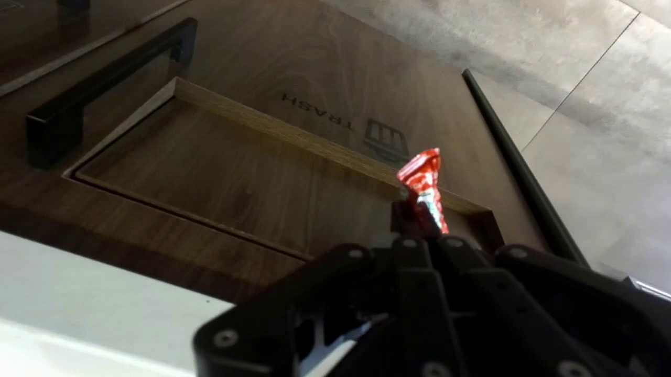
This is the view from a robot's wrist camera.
Between pixel <73, 54> and the TRASH-marked bin cabinet at <272, 78>, which is nearer the lens?

pixel <73, 54>

Where along the depth axis is pixel <264, 19>, counting from the camera? In inches, please.

21.6 inches

What's the z-distance of pixel <61, 83> from the camera? In inches, please.

10.8 inches

How long would a straight line from pixel <109, 334> to the TRASH-marked bin cabinet at <272, 78> be? In inches, please.

12.8 inches

Checking: how far is pixel <109, 334> from my camera right now? In inches, please.

6.1 inches

How far off is pixel <264, 19> from pixel <69, 45>? In inches, please.

11.5 inches

